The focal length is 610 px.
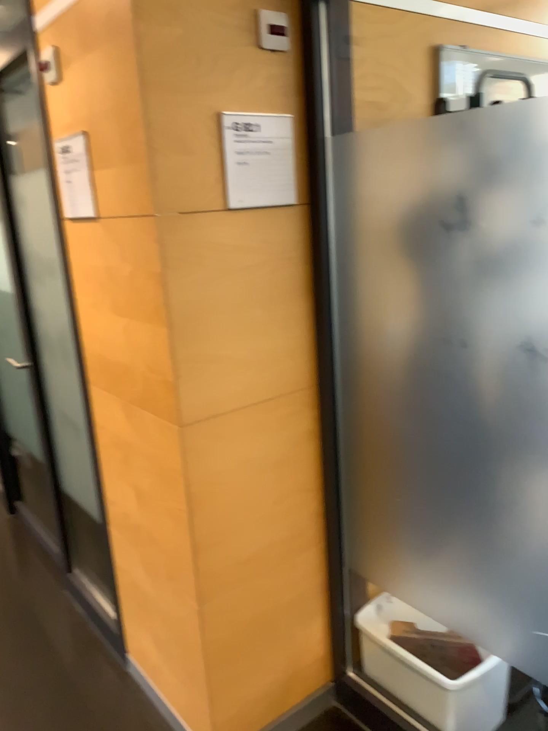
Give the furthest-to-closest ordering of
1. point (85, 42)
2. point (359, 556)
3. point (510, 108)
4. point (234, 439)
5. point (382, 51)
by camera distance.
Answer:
point (359, 556)
point (382, 51)
point (234, 439)
point (85, 42)
point (510, 108)

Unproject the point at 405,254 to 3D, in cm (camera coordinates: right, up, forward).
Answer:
(33, 25, 151)

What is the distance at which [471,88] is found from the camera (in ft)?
6.18

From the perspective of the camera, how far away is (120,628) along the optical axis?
7.77 feet

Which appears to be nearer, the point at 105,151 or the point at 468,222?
the point at 468,222

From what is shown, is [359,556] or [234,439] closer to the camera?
[234,439]

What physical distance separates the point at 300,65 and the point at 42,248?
126cm

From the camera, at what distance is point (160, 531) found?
1.78 m

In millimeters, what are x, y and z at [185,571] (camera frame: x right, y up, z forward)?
(-242, -592, 1696)

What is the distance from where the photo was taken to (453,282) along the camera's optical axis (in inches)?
52.4

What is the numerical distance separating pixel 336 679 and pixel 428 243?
146 cm

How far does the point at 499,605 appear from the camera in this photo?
1.40 m

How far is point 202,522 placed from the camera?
1.57m

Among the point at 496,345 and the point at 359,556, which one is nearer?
the point at 496,345

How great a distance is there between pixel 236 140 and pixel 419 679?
5.03ft

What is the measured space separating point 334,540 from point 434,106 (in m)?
1.32

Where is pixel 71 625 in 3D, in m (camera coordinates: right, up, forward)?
(-0.80, -1.07, 2.44)

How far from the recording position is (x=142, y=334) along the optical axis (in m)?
1.63

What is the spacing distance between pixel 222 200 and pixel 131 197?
0.73ft

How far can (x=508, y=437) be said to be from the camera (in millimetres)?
1318

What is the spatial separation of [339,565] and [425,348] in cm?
81

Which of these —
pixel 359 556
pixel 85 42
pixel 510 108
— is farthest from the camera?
pixel 359 556

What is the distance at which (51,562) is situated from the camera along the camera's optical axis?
9.57ft
